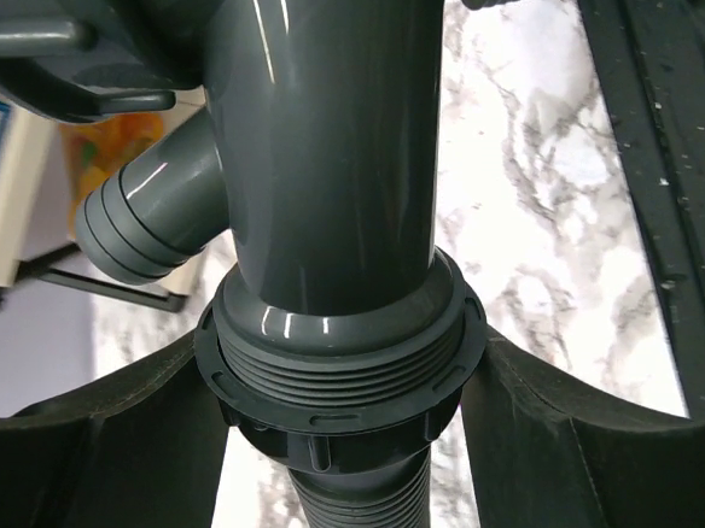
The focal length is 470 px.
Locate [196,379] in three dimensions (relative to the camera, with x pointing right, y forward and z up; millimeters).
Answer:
(-35, 108, -26)

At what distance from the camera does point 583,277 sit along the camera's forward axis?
39.6cm

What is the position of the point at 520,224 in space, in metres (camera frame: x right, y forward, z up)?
(0.153, 0.424, 0.036)

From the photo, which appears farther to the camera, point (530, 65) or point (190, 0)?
point (530, 65)

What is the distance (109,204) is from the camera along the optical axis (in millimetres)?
96

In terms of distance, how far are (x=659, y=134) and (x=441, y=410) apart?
0.39m

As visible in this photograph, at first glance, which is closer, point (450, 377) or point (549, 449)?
point (549, 449)

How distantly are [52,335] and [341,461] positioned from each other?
27.74 inches

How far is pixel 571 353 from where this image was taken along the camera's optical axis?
39.5 cm

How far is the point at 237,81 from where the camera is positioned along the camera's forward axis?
0.07 m

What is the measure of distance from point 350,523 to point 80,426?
0.10m

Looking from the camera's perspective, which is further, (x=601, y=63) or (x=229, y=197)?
(x=601, y=63)

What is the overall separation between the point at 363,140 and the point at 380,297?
0.099 ft

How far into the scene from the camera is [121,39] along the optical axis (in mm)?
68

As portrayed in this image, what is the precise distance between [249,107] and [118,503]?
2.54 inches

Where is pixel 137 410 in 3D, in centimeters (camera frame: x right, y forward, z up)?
(-3.6, 8.0, -2.4)

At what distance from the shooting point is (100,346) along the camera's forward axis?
69.0cm

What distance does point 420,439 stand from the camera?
3.98 inches

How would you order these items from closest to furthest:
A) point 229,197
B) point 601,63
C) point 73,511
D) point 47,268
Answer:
point 73,511
point 229,197
point 601,63
point 47,268

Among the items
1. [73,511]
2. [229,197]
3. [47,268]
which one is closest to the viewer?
[73,511]

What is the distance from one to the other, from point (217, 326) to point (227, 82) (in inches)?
1.99

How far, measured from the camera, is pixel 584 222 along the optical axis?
1.309 ft

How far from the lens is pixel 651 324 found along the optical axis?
369 mm
